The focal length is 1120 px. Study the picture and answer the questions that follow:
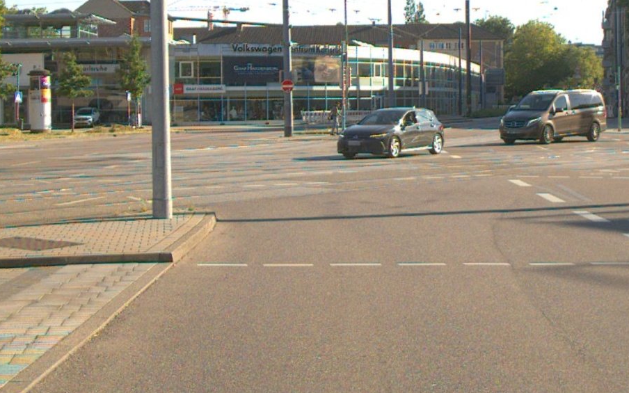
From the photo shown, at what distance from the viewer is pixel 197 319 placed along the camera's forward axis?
8439 millimetres

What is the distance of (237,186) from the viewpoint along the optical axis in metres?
22.4

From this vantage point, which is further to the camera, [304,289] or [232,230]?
[232,230]

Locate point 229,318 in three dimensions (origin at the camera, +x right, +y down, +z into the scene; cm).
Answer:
(-63, 87, 847)

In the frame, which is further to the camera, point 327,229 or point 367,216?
point 367,216

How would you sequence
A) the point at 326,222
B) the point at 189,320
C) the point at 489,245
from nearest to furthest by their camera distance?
the point at 189,320 → the point at 489,245 → the point at 326,222

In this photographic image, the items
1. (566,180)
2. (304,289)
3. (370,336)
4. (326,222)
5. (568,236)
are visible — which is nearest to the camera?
(370,336)

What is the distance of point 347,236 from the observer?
1410cm

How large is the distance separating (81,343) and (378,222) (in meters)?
8.68

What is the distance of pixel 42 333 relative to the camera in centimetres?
786

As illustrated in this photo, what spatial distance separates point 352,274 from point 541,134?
32.1 meters

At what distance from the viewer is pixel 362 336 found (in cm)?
795

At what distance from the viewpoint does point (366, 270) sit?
36.4ft

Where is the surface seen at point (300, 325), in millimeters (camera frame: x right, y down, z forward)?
(-95, 891, 8282)

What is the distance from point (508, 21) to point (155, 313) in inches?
1972

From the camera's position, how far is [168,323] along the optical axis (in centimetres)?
835

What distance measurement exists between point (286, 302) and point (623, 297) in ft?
9.38

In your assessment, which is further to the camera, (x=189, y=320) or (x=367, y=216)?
(x=367, y=216)

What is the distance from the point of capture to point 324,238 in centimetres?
1387

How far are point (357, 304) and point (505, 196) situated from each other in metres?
11.2

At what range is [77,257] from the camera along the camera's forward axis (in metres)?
11.3

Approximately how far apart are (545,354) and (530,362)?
438 millimetres

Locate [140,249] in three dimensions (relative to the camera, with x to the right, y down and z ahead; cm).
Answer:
(-180, 52, 1176)
